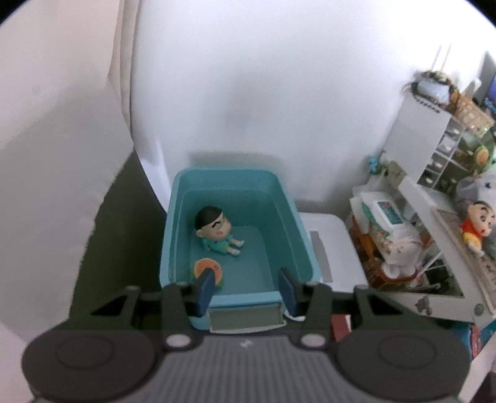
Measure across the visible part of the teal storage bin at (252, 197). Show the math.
Actual span ≈ 19.2 cm
Edges: (163, 241), (310, 243)
Span in pixels = √((310 - 163)² + (243 - 241)²) = 147 px
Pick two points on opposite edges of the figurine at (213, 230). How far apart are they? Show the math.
Actual span ≈ 10.5 cm
Edges: (199, 211), (231, 254)
Span in pixels = √((231 - 199)² + (254 - 211)²) = 54 px
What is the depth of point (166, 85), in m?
0.374
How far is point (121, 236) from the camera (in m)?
0.303
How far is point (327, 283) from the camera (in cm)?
39.8
